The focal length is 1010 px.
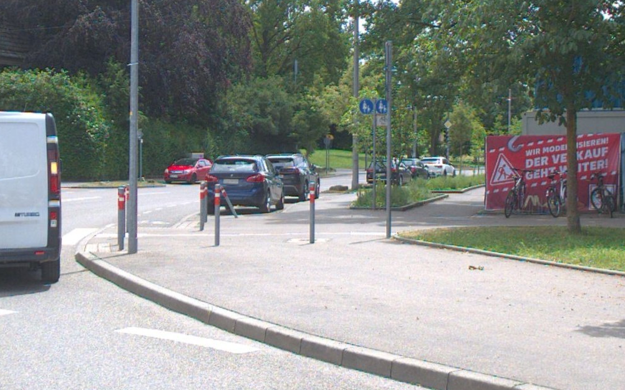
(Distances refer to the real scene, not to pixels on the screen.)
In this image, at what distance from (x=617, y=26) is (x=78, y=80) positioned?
42.8m

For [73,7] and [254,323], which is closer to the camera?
[254,323]

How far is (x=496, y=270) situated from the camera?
458 inches

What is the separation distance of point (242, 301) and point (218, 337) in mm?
991

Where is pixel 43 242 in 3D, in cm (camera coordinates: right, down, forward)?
(-303, 51, 1123)

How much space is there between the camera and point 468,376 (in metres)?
6.46

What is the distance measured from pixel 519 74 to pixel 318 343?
10522 millimetres

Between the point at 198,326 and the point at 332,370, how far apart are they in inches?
84.7

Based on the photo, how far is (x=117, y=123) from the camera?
57071mm

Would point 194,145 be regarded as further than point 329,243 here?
Yes

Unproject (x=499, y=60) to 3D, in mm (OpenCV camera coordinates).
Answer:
(3226, -2222, 17561)

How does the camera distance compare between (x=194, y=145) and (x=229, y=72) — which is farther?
(x=229, y=72)

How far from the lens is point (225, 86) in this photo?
70967mm

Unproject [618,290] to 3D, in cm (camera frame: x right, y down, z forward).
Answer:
(292, 87, 992)

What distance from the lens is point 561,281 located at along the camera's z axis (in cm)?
1055

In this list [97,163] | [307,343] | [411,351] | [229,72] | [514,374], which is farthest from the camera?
[229,72]

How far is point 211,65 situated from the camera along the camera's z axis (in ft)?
221

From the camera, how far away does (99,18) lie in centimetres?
5978

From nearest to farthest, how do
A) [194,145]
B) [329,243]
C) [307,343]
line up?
[307,343] < [329,243] < [194,145]

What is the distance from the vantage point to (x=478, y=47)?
1843cm

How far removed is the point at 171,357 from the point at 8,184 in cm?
412

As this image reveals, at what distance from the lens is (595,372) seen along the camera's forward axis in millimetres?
6497

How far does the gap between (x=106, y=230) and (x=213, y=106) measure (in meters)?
50.9
